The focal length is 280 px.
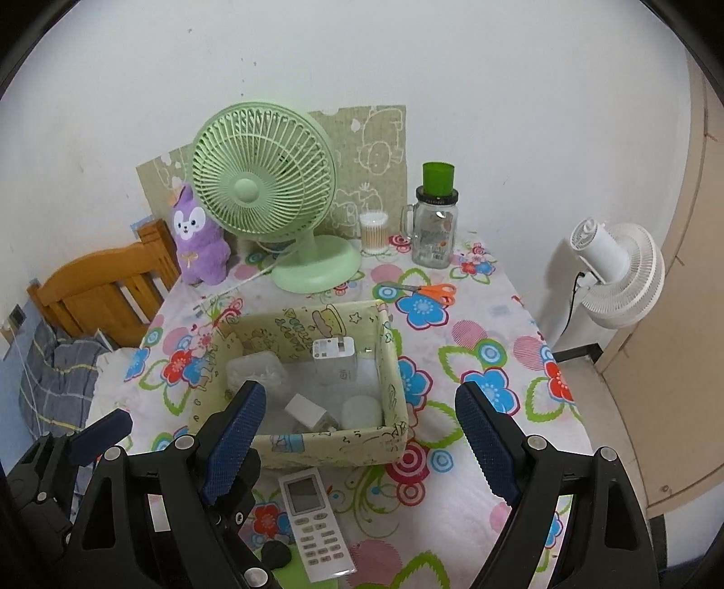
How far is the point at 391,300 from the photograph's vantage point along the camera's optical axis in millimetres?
448

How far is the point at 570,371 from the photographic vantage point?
1055 millimetres

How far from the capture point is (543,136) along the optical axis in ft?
1.42

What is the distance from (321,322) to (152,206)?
21.74 inches

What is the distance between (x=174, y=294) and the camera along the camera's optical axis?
0.52m

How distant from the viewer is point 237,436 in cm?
8.3

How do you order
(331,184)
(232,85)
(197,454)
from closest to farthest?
1. (197,454)
2. (331,184)
3. (232,85)

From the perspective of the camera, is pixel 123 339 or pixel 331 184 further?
pixel 123 339

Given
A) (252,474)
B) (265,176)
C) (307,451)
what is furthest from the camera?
(265,176)

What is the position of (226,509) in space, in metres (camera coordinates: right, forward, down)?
(-0.047, 0.071, 0.070)

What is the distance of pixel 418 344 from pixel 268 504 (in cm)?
28.1

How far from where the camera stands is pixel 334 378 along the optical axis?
12.86 inches

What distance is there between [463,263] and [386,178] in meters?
0.23

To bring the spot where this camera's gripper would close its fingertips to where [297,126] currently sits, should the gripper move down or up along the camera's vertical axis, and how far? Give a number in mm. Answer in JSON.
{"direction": "up", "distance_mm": 247}

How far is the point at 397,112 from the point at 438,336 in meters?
0.41

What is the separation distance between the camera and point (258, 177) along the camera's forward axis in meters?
0.29

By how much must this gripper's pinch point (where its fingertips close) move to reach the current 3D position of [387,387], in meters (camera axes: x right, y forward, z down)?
(0.024, 0.120, 0.034)

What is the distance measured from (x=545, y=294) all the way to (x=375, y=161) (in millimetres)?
680

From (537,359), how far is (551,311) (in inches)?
25.61

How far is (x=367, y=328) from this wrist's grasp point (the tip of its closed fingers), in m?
0.20

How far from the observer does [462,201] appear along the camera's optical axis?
0.56 metres

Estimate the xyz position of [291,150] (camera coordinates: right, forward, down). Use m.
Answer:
(-0.079, 0.274, -0.182)

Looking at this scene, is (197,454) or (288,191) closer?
(197,454)

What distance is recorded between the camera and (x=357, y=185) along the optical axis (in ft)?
1.74

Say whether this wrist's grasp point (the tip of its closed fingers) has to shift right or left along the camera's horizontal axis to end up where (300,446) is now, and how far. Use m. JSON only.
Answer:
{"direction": "left", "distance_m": 0.048}

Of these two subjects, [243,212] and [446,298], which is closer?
[243,212]

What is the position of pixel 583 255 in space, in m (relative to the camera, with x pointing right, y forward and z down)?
(0.514, 0.481, -0.126)
